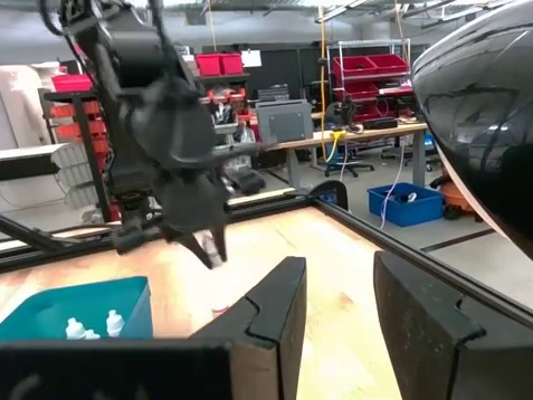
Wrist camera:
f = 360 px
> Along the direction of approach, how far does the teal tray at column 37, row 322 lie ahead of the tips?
The teal tray at column 37, row 322 is 20.1 centimeters ahead.
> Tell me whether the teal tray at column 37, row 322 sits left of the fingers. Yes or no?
yes
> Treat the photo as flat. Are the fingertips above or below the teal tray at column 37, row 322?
In the photo, the fingertips are above the teal tray at column 37, row 322.
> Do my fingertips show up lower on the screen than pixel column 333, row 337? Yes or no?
No.
